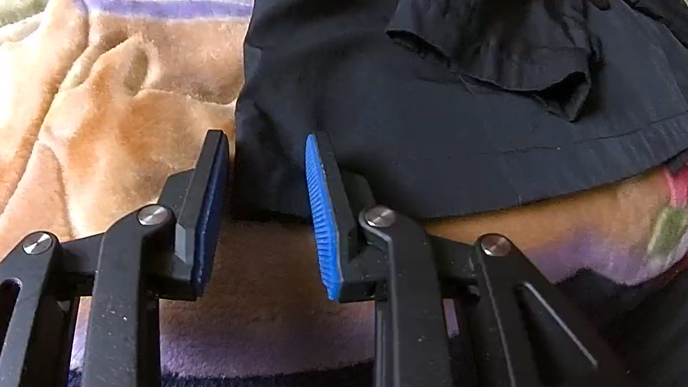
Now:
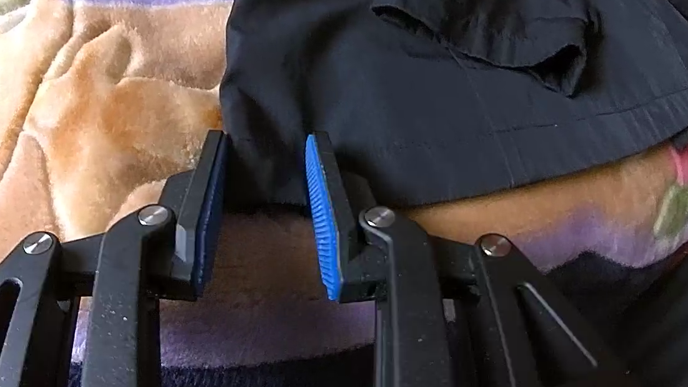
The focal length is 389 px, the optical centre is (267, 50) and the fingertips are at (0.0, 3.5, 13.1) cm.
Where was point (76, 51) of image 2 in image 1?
[93, 62]
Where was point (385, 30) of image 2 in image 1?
[398, 54]
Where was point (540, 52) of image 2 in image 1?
[547, 78]
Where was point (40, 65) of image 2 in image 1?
[55, 74]
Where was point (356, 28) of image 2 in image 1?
[370, 50]
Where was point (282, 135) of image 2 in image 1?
[293, 149]
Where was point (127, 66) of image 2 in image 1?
[144, 79]
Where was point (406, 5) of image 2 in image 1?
[420, 30]
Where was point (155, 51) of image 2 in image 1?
[172, 64]
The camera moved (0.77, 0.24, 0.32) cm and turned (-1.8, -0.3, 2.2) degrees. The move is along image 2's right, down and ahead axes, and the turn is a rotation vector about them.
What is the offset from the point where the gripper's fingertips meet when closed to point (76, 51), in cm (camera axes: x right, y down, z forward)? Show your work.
Match in image 1: (93, 62)
Lens distortion: too large to triangulate
Depth: about 14.4 cm
Right of the camera: about -7.7 cm
Down from the camera: about 0.0 cm
From the fingertips = (right, down, depth) - fingertips = (-7.7, 0.0, 14.4) - (0.0, 3.5, 13.1) = (-7.7, -3.5, 1.3) cm
Between the fingers? no
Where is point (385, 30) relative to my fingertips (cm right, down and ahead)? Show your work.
Match in image 1: (398, 54)
Lens distortion: too large to triangulate
Depth: about 16.4 cm
Right of the camera = (x - centre x) * depth / focal length = (385 - 267) * 16.4 / 389 = 5.0 cm
Down from the camera = (y - centre y) * depth / focal length = (30 - 50) * 16.4 / 389 = -0.8 cm
From the fingertips = (right, down, depth) - fingertips = (5.0, -0.8, 16.4) - (0.0, 3.5, 13.1) = (5.0, -4.3, 3.3) cm
Between the fingers? no
